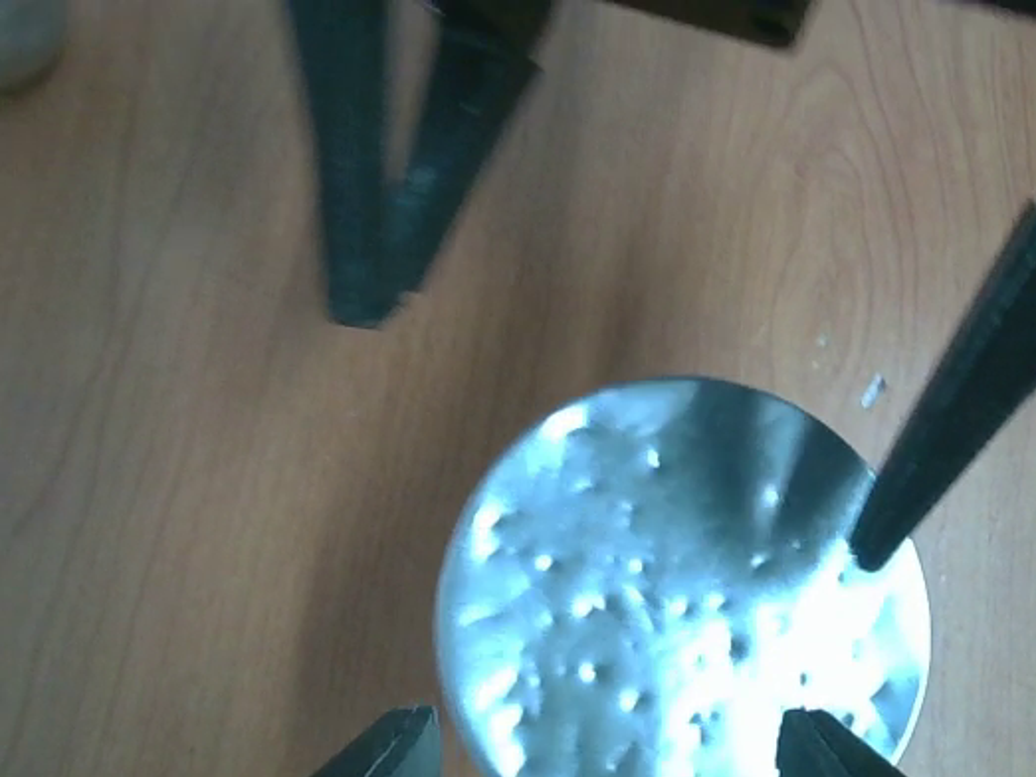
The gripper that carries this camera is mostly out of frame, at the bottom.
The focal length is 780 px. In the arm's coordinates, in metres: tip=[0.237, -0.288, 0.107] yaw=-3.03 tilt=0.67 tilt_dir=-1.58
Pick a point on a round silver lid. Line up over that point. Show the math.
Round silver lid: pixel (650, 593)
Spot straight below the gripper: (595, 738)
Offset right in the picture ≈ 0.010 m
Offset up in the picture ≈ 0.022 m
Picture right, in the arm's axes = (cos(yaw), sin(yaw)) = (cos(-3.03), sin(-3.03)) = (-0.994, -0.111)
Picture up, in the arm's axes = (-sin(yaw), cos(yaw)) = (0.111, -0.994)
Move = offset right × picture right + offset up × picture up = 0.010 × (-0.994, -0.111) + 0.022 × (0.111, -0.994) = (-0.007, -0.023) m
Target = tip + move = (0.237, -0.288) + (-0.007, -0.023) = (0.230, -0.311) m
Distance to move = √((-0.007)² + (-0.023)²) = 0.024 m
Already lined up (within 0.02 m)? 0.024 ≥ 0.02, so no
